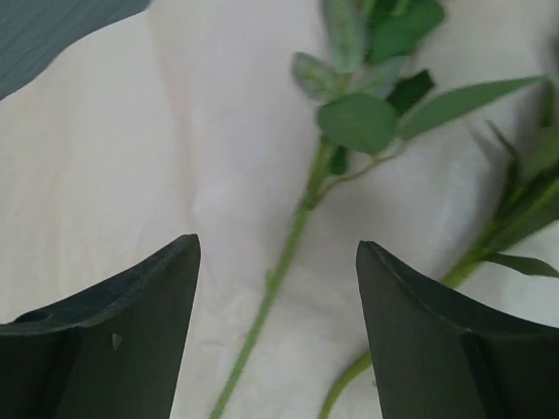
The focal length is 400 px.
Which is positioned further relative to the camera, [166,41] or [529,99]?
[166,41]

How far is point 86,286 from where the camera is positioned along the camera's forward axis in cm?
26.9

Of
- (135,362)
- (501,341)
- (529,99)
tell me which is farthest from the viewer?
(529,99)

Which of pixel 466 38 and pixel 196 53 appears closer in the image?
pixel 466 38

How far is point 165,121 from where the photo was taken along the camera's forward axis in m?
0.245

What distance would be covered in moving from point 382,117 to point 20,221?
27.5 centimetres

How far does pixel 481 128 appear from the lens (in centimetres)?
17.8

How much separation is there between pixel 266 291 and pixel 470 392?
0.161 meters

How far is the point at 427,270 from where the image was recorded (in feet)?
0.612

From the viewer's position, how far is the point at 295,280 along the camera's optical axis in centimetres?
21.1

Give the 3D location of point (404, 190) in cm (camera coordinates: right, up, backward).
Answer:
(6.0, 0.9, -19.1)

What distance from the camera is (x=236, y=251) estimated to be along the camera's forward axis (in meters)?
0.225

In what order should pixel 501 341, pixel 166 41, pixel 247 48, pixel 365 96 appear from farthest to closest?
pixel 166 41 → pixel 247 48 → pixel 365 96 → pixel 501 341

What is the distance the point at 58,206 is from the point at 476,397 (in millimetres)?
289

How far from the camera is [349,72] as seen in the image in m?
0.177

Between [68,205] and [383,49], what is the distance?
0.751ft

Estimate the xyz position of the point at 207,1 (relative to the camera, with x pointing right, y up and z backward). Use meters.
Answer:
(-0.043, 0.124, -0.235)

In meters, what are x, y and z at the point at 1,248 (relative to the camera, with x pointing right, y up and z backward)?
(-0.212, -0.029, -0.302)

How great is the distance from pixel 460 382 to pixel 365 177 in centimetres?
14.1

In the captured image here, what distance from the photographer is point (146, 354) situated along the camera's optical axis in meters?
0.097

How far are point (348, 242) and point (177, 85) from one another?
0.140 meters

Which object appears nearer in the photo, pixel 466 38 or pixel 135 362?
pixel 135 362

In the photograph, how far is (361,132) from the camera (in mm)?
159
